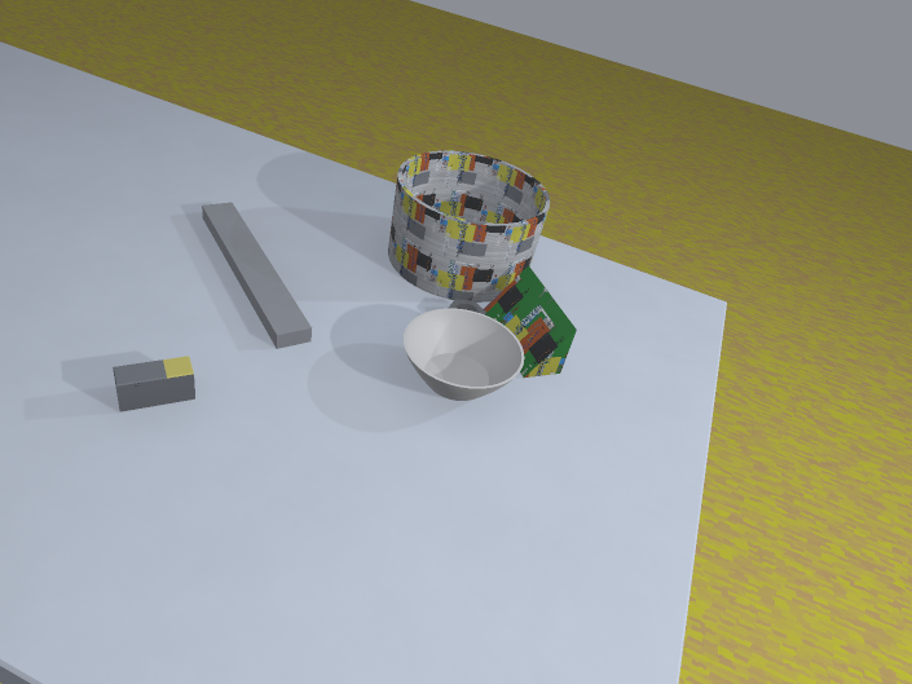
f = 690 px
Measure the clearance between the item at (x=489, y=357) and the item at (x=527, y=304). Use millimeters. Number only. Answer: 27
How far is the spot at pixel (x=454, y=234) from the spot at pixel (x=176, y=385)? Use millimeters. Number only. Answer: 272
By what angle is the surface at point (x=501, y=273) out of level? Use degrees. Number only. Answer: 89
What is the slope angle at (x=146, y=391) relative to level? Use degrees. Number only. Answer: 90
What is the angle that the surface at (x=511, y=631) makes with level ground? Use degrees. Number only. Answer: 0
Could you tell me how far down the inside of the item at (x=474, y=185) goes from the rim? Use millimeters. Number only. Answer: 83
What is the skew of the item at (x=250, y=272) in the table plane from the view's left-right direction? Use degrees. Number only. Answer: 59
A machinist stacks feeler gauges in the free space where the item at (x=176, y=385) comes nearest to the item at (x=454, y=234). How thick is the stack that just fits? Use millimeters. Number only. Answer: 237
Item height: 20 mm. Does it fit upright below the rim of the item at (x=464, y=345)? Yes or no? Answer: Yes.
